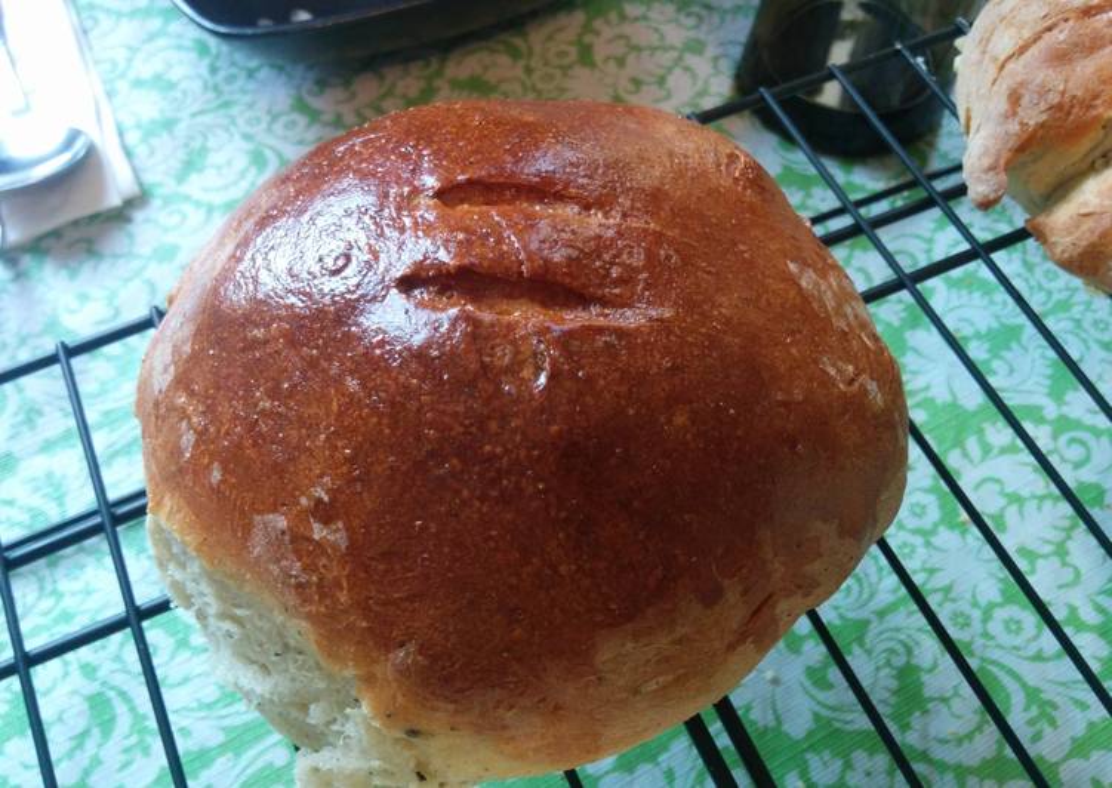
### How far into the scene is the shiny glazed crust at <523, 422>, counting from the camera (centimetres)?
33.5 cm.

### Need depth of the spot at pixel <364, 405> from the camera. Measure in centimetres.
33.8 cm.

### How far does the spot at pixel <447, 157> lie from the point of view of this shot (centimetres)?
37.1 cm.

